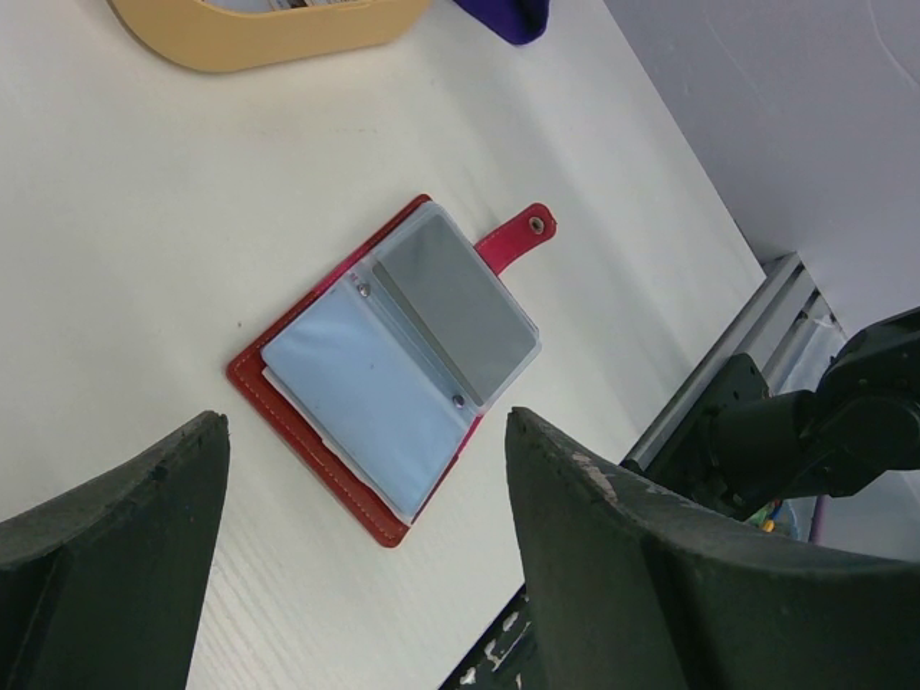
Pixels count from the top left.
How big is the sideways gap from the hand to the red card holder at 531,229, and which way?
88 mm to the right
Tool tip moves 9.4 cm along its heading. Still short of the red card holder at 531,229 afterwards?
Yep
